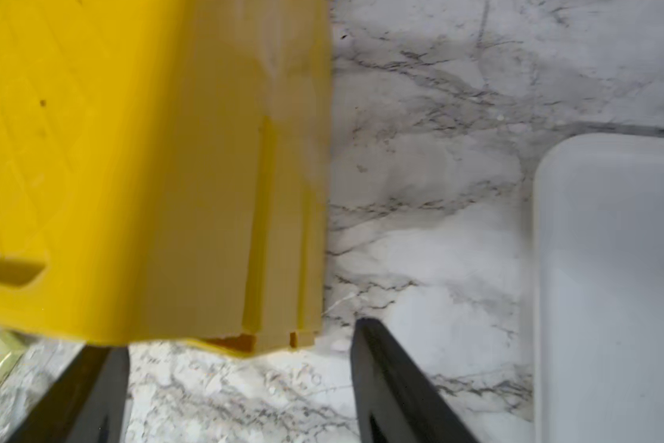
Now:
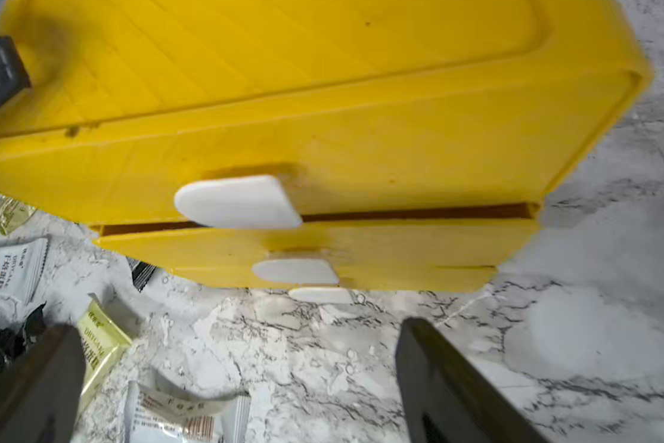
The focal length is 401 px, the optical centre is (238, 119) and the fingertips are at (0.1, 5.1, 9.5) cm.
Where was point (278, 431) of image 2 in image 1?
[155, 432]
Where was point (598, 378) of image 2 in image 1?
[440, 374]
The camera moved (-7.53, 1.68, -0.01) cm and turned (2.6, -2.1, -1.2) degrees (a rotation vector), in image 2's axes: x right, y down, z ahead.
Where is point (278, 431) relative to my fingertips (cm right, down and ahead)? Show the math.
In image 1: (155, 432)
Lens distortion: small
Corrected for the turn = (155, 432) rotated by (-2.6, 2.1, 1.2) degrees = (161, 458)
Shift in x = 161 - 278 = -117 px
Pixels from centre = 161 - 238 = -77 px
Depth = (focal length · move right - pixels from centre · move ahead) / shift = (401 · (-7.53) - (-77) · (-0.01)) / (-117) = (-3019.53 - 0.77) / (-117) = -3020.3 / (-117) = 25.8 cm
Right of the camera ≈ 2.6 cm
Down from the camera ≈ 18.8 cm
Offset = (right, down, depth) - fingertips = (2.6, 18.8, 25.8) - (0.1, 5.1, 9.5) = (2.5, 13.7, 16.3) cm
Would the fingertips close on that exact spot? no
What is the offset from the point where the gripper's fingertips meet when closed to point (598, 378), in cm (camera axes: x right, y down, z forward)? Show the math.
In image 1: (440, 374)
Lens distortion: small
Corrected for the turn = (440, 374) rotated by (-2.6, 2.1, 1.2) degrees = (460, 410)
Shift in x = 460 - 598 = -138 px
Pixels from centre = 460 - 238 = 222 px
Depth = (focal length · move right - pixels from centre · move ahead) / shift = (401 · (-7.53) - 222 · (-0.01)) / (-138) = (-3019.53 - (-2.22)) / (-138) = -3017.31 / (-138) = 21.9 cm
Right of the camera ≈ 19.7 cm
Down from the camera ≈ 13.2 cm
Offset = (right, down, depth) - fingertips = (19.7, 13.2, 21.9) - (0.1, 5.1, 9.5) = (19.6, 8.1, 12.4) cm
Would the fingertips close on that exact spot? no
